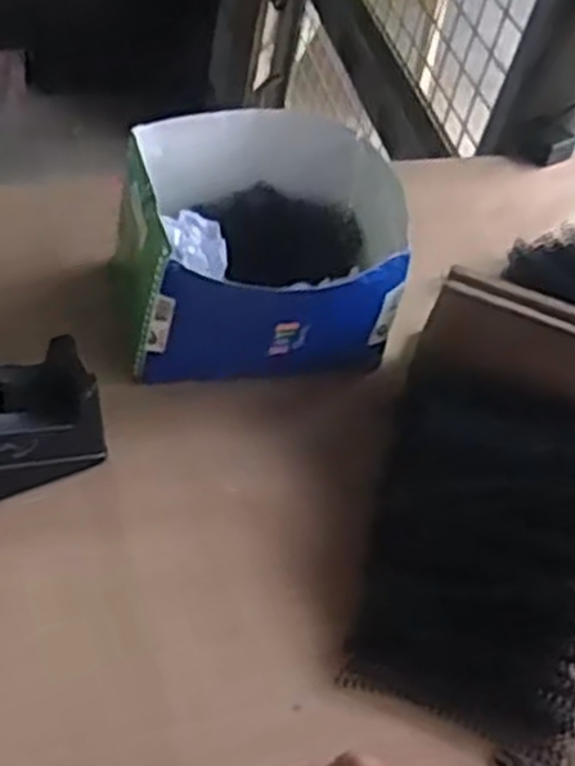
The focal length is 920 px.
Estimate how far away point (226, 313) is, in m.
0.723
